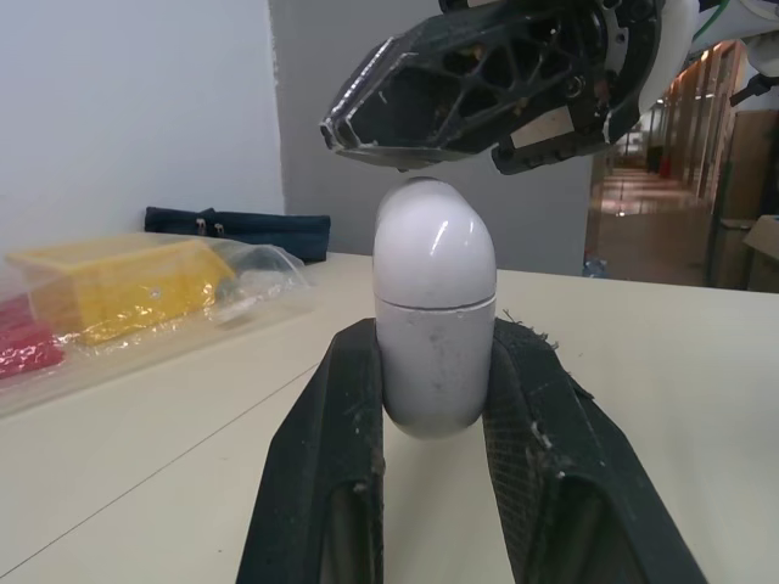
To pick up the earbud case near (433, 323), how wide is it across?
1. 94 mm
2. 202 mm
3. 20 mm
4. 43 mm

3.

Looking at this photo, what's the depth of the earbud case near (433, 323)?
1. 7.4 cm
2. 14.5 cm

1.

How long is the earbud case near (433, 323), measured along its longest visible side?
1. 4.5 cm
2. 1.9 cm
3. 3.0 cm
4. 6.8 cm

1.

